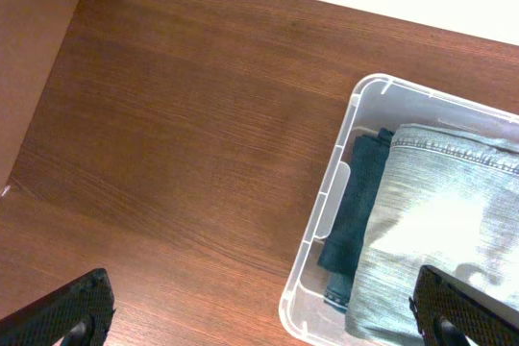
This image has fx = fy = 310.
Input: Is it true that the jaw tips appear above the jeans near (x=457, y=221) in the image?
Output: no
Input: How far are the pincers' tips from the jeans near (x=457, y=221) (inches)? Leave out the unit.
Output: 12.1
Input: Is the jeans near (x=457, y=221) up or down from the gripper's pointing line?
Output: down
